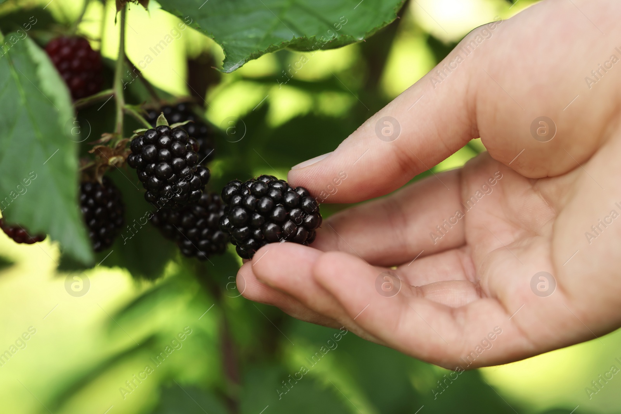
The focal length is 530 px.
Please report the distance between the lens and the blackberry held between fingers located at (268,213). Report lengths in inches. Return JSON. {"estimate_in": 5.9}
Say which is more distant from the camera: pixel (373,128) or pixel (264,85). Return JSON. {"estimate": "pixel (264,85)"}
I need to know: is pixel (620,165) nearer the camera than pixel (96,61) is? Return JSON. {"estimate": true}
